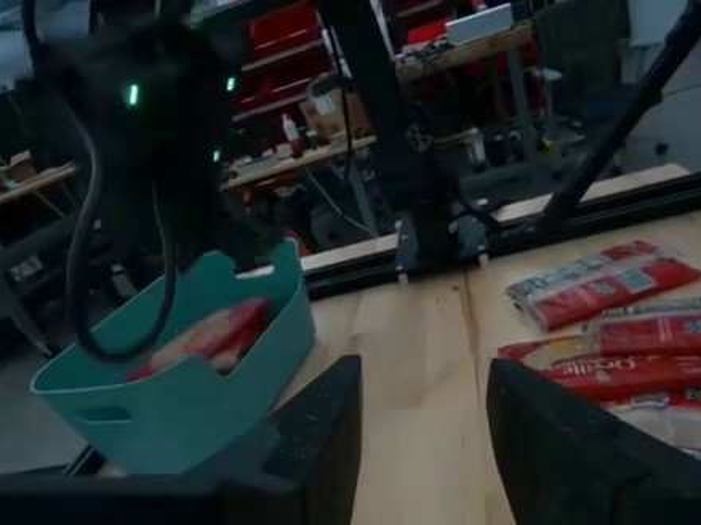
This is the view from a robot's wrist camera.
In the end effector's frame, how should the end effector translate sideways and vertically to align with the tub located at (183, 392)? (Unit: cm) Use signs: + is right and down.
[-17, 16]
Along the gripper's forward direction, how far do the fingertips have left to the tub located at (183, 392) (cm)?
27
